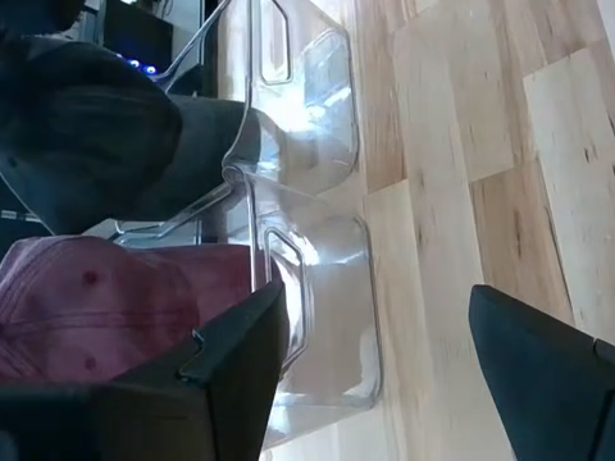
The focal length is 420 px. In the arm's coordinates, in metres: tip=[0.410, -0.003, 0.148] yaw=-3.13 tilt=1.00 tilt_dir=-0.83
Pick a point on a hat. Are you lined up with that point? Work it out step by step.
Hat: pixel (95, 302)
Spot straight below the gripper: (577, 336)
Offset right in the picture ≈ -0.269 m
Offset up in the picture ≈ 0.031 m
Picture right, in the arm's axes = (cos(yaw), sin(yaw)) = (cos(-3.13), sin(-3.13)) = (-1.000, -0.012)
Picture up, in the arm's axes = (-sin(yaw), cos(yaw)) = (0.012, -1.000)
Move = offset right × picture right + offset up × picture up = -0.269 × (-1.000, -0.012) + 0.031 × (0.012, -1.000) = (0.269, -0.028) m
Goal = tip + move = (0.410, -0.003) + (0.269, -0.028) = (0.679, -0.031) m
Length of the move = √(0.269² + (-0.028)²) = 0.270 m
Lined up (within 0.02 m)? 0.270 ≥ 0.02, so no
